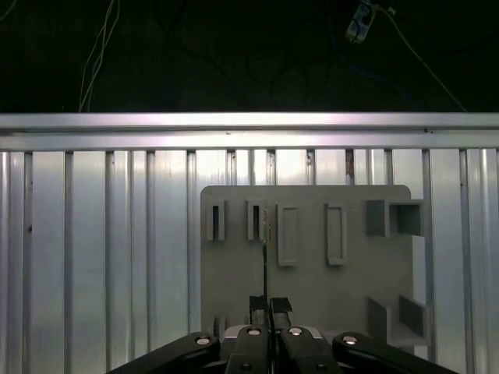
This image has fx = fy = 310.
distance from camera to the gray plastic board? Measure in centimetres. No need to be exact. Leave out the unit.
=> 30
